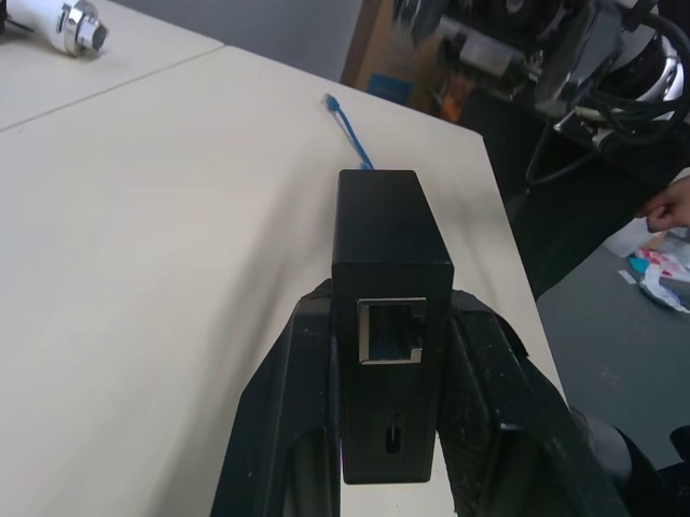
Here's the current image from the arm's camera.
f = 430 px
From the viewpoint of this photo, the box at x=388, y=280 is 7 cm away.
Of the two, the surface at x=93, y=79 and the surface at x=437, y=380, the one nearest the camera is the surface at x=437, y=380.
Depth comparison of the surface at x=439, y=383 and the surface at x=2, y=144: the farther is the surface at x=2, y=144.
